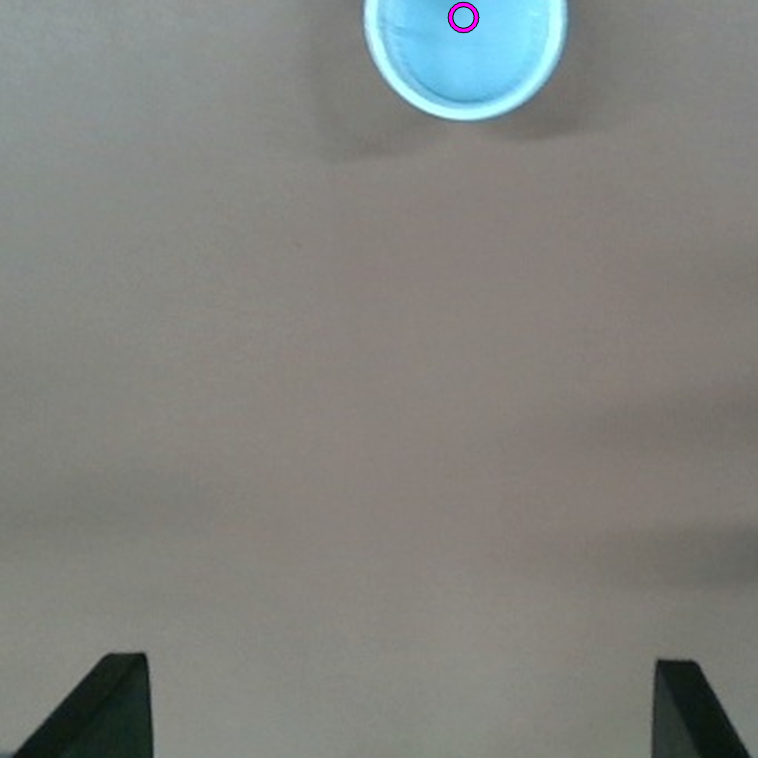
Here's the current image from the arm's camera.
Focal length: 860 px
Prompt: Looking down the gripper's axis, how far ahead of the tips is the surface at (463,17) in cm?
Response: 34.4 cm.

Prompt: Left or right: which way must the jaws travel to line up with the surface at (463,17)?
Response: Right.

